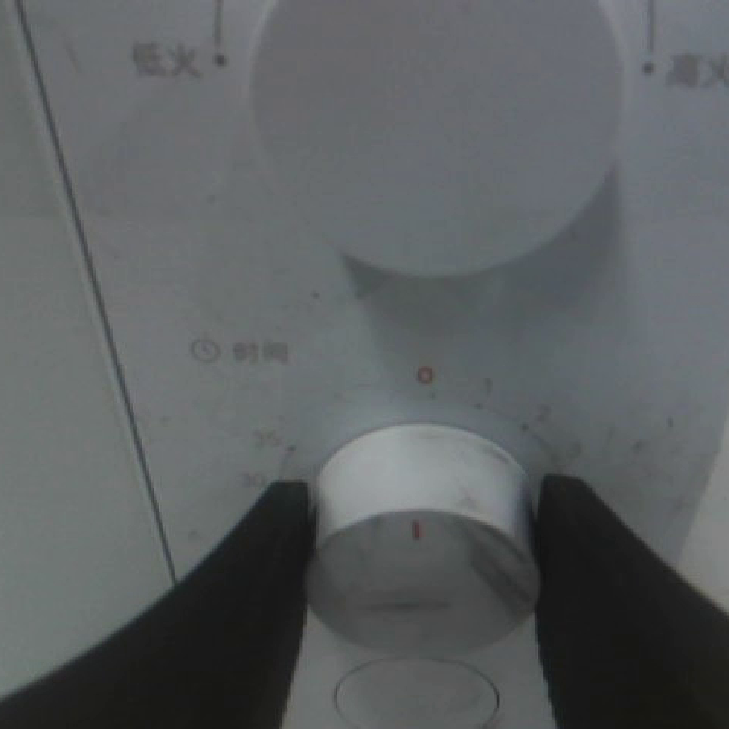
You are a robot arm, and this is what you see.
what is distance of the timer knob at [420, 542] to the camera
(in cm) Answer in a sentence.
The distance between the lens and the timer knob at [420, 542] is 10.9 centimetres.
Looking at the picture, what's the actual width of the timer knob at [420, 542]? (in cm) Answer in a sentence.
Edge to edge, the timer knob at [420, 542] spans 3.1 centimetres.
